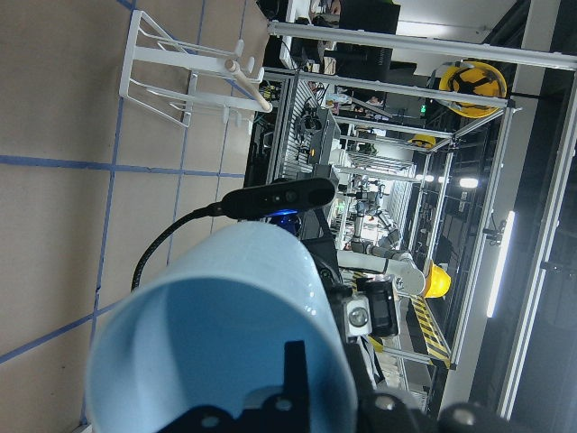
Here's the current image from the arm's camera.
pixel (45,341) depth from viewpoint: 57.0 centimetres.
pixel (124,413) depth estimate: 13.5 centimetres.
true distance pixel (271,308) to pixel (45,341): 52.2 centimetres.
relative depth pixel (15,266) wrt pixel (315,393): 37.1 centimetres.
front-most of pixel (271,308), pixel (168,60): Pixel (271,308).
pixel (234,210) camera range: 31.6 centimetres.
